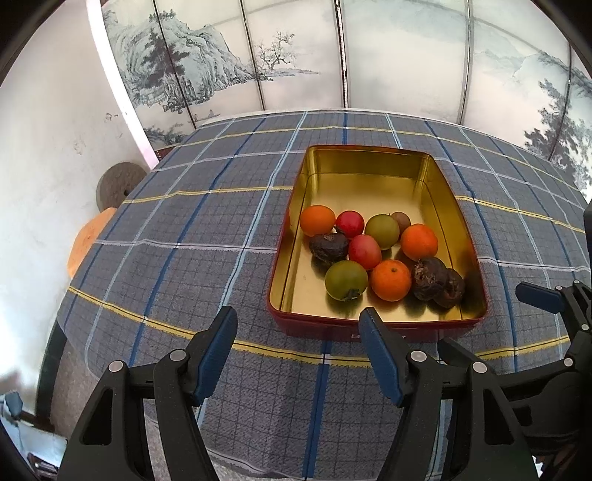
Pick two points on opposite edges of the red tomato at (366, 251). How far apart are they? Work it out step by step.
Physical size ~ 3.3 cm
Opposite edges: (350, 241), (381, 261)
Size in the image = sqrt((381 - 350)**2 + (261 - 241)**2) = 37 px
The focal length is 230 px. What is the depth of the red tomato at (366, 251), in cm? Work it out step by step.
Depth = focal length * physical size / size in the image = 230 * 3.3 / 37 = 20.5 cm
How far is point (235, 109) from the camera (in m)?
1.06
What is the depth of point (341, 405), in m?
0.15
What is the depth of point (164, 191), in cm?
36.7
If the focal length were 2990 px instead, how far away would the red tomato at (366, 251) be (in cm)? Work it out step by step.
Depth = focal length * physical size / size in the image = 2990 * 3.3 / 37 = 266.7 cm
